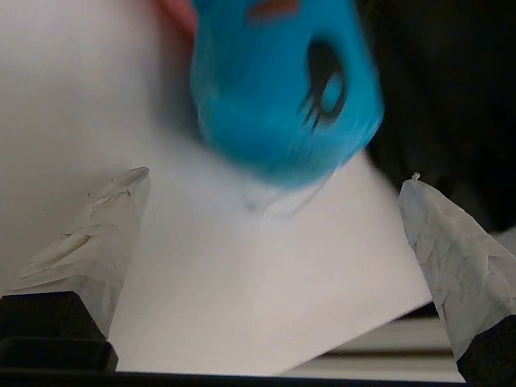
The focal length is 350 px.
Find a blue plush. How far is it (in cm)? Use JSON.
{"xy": [285, 86], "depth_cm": 14.6}
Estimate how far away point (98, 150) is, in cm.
14.5
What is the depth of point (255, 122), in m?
0.149
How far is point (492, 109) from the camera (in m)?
0.343
